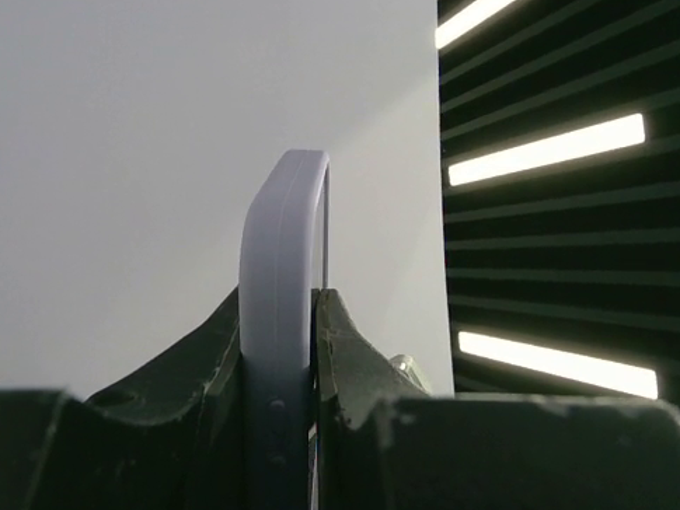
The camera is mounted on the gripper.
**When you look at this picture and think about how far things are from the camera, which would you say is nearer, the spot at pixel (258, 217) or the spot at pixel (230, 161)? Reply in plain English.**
The spot at pixel (258, 217), I think.

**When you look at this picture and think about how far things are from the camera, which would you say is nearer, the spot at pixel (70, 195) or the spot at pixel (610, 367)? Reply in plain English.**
The spot at pixel (70, 195), I think.

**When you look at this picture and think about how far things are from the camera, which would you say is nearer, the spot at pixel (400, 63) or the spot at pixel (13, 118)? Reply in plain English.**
The spot at pixel (13, 118), I think.

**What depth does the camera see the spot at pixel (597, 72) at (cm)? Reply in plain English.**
Approximately 213.3 cm.

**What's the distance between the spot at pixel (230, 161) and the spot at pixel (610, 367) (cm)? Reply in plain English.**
186.9 cm

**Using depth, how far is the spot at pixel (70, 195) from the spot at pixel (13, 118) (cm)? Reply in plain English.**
Roughly 13.5 cm.

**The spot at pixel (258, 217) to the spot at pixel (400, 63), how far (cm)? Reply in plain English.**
I get 101.0 cm.

